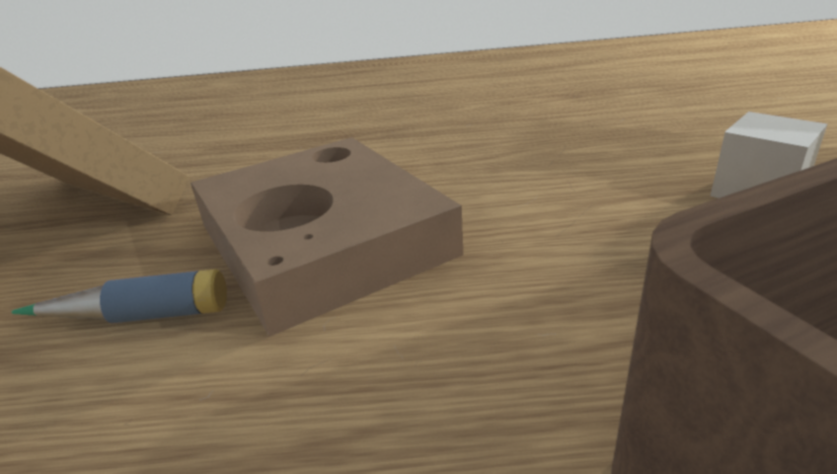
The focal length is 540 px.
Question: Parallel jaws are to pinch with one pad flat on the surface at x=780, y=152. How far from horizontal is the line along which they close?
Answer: Around 0°.

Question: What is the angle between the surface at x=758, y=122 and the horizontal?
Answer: Around 0°.

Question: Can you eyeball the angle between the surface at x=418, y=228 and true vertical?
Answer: Around 0°.

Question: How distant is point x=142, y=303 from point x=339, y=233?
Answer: Around 8.5 cm.

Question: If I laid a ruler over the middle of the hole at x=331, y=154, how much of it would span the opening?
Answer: Around 2.2 cm.

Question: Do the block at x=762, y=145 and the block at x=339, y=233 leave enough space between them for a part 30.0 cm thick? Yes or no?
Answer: No.

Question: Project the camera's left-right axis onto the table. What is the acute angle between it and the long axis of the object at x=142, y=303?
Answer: Around 4°.

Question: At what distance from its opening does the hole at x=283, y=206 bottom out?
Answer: Around 1.8 cm.

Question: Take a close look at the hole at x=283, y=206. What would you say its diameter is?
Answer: Around 4.7 cm.

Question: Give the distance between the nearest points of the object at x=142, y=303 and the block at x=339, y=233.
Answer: Around 0.6 cm.

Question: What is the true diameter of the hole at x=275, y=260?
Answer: Around 0.7 cm.

